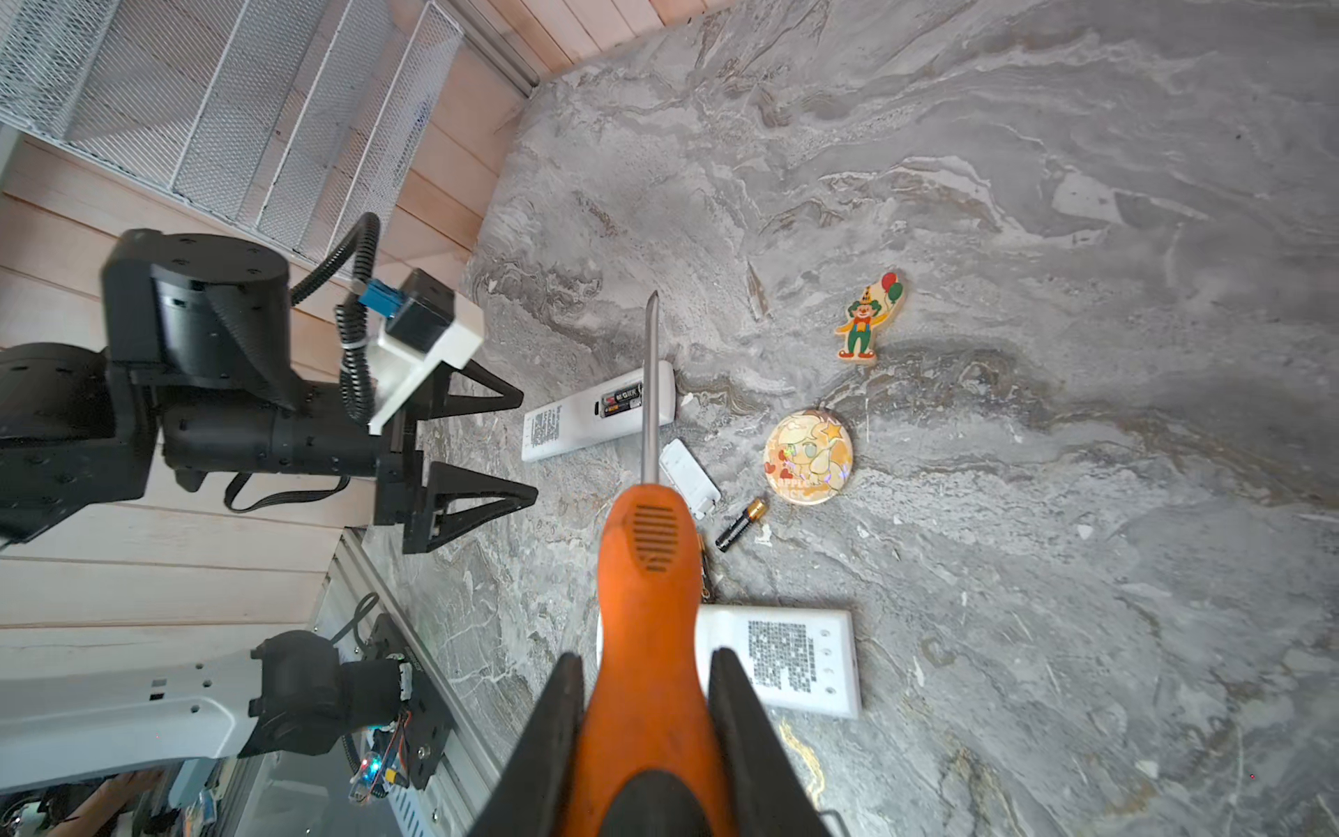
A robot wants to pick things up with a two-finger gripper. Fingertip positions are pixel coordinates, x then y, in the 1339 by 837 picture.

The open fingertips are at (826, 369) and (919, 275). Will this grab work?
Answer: Yes

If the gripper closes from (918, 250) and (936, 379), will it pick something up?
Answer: No

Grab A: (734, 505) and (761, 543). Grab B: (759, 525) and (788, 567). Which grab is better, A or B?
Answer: A

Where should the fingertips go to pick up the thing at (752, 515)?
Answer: [[732, 508], [759, 545]]

